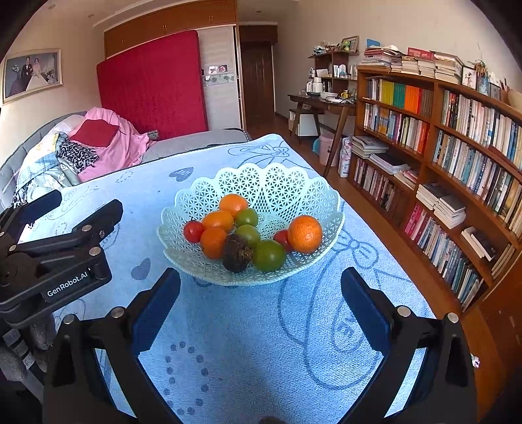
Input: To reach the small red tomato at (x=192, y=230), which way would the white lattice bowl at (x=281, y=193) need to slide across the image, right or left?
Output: left
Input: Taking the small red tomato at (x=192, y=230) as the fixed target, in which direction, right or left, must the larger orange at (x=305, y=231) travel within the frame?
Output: left
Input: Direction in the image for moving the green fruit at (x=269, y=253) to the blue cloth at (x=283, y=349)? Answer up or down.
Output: down
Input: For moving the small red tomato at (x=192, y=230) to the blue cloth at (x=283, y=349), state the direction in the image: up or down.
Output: down
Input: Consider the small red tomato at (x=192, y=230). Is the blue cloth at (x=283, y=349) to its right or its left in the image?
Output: right
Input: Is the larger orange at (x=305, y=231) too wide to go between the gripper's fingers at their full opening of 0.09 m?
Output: no
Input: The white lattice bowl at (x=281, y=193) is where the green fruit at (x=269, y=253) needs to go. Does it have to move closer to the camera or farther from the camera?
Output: farther
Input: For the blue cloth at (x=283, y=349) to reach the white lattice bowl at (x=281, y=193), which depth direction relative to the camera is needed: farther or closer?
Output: farther
